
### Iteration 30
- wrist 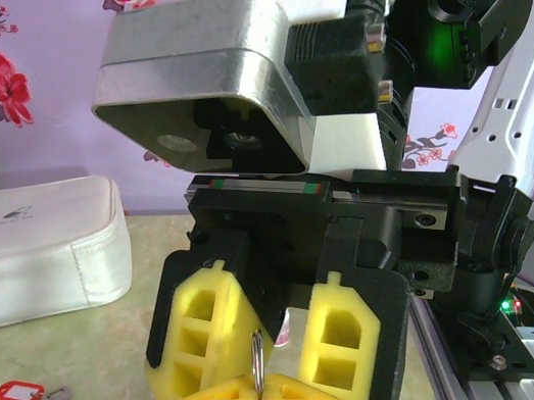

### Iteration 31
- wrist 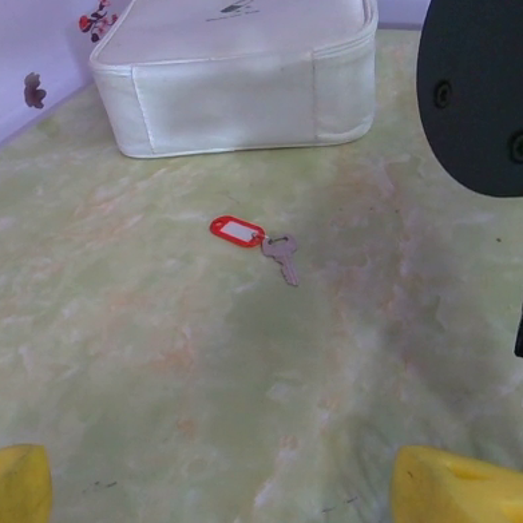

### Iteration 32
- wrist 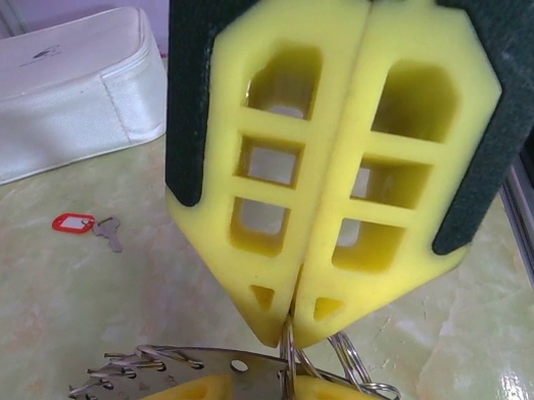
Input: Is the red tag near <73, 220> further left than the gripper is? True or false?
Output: True.
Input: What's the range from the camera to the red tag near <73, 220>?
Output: Approx. 38.6 cm.
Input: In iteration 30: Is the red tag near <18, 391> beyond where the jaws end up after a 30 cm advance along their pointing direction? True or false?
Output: False.
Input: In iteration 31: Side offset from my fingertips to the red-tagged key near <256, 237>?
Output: Right by 2.6 cm.
